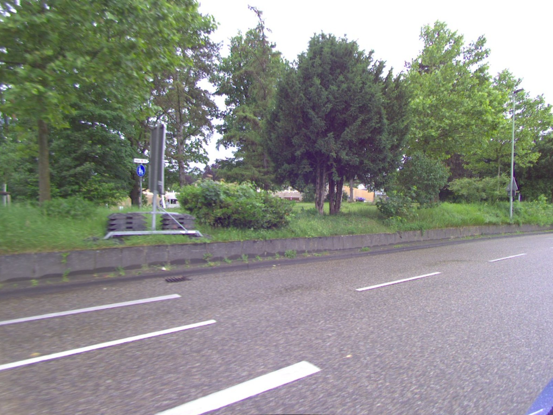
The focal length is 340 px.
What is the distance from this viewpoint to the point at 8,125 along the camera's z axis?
33859 mm

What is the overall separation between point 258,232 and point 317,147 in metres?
4.16

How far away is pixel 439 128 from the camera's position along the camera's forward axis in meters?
19.3

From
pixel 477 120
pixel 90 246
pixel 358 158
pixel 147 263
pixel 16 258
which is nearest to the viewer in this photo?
pixel 16 258

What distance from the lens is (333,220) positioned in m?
13.4

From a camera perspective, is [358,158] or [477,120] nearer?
[358,158]

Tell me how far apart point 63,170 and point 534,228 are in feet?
102

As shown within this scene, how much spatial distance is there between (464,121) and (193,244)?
14.1 m

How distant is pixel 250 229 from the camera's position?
32.8 feet

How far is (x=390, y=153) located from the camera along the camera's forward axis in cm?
1387

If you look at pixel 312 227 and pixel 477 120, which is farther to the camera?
pixel 477 120

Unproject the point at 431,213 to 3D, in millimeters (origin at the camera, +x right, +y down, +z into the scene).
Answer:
(7863, 283, 17056)

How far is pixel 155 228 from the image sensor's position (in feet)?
28.6

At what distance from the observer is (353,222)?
44.9ft

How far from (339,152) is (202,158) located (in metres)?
34.1

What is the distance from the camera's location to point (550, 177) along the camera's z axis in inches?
1230

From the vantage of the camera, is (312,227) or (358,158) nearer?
(312,227)

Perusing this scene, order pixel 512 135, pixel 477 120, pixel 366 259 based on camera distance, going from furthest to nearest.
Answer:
pixel 512 135, pixel 477 120, pixel 366 259

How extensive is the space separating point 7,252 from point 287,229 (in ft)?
22.9

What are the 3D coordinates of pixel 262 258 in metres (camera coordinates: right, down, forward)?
(-0.38, 1.34, 9.45)

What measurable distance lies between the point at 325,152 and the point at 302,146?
1056 mm

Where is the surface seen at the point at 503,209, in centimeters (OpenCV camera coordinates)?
(1551, 10, 2274)

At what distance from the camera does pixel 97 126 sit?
2468cm
